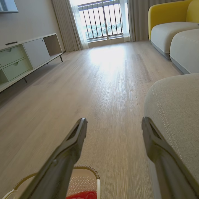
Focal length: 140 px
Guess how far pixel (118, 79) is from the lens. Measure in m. 1.430 m or so.
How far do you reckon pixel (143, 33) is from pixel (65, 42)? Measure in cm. Best guess: 185.9 cm.
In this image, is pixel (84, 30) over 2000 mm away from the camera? yes
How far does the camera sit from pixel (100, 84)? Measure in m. The depth is 1.436 m.
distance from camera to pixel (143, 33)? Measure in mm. Looks like 3110 mm.
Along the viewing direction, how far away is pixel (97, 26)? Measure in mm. Pixel (97, 26) sits about 3403 mm away.
